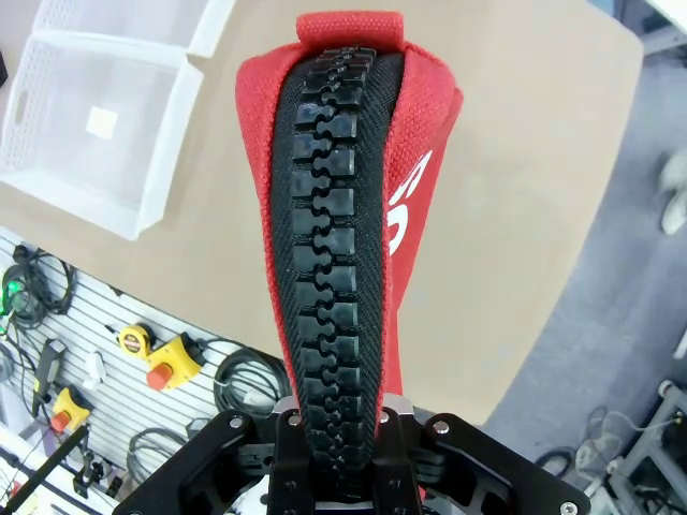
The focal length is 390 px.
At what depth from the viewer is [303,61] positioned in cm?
8.2

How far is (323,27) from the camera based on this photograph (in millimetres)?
83

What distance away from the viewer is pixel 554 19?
14.35 inches

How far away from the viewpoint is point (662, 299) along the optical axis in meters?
1.332

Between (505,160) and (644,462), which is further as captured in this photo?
(644,462)

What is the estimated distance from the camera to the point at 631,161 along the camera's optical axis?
1.205m

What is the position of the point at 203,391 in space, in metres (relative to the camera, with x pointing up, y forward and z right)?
(-0.242, 0.691, -0.270)

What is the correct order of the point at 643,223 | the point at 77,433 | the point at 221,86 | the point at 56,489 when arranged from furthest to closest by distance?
1. the point at 643,223
2. the point at 56,489
3. the point at 77,433
4. the point at 221,86

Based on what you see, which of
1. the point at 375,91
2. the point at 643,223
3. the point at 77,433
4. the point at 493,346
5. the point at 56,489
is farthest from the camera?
the point at 643,223

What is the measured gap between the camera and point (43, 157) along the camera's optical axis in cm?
45.3

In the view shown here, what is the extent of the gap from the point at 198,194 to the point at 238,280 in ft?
0.391

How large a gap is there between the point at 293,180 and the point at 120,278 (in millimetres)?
525

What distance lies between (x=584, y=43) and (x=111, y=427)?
3.724 ft

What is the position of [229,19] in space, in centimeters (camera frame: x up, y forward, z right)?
(29.6, 39.5, -13.9)

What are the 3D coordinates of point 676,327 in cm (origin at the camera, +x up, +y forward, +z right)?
(-30.1, 135.9, 158.1)

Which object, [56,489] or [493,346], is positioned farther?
[56,489]

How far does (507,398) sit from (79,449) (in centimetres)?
152.1

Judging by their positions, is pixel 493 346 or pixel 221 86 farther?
pixel 493 346

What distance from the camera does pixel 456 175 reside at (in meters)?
0.429

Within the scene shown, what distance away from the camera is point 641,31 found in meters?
1.040

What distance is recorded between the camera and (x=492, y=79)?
0.395m

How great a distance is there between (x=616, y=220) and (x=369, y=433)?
1.603 metres

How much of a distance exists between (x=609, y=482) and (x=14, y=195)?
2532 millimetres
